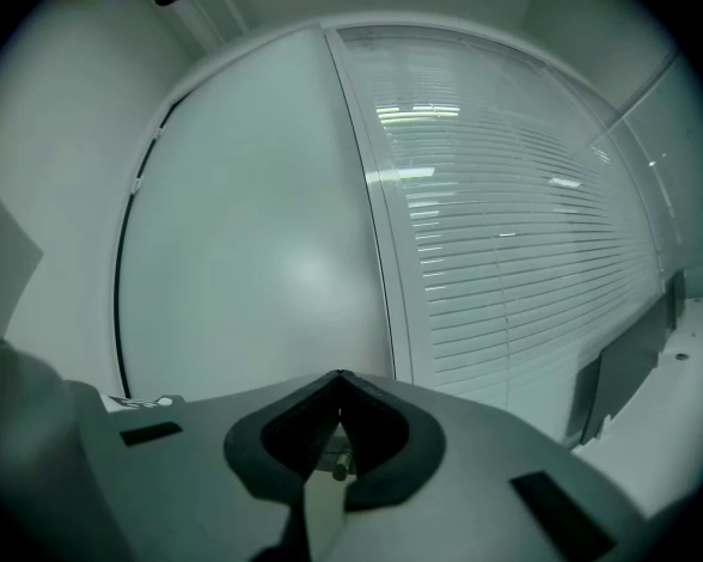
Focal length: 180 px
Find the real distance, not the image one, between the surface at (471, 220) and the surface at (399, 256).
146 mm.
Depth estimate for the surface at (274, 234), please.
307 mm.
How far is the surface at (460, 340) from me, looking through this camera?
253 mm.
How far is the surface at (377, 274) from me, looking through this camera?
281 mm.
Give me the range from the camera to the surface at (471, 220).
269 mm.
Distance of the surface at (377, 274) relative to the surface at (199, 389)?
464 mm.
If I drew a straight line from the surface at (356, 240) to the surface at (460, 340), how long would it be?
229 mm.
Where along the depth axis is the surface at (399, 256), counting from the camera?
270 mm.
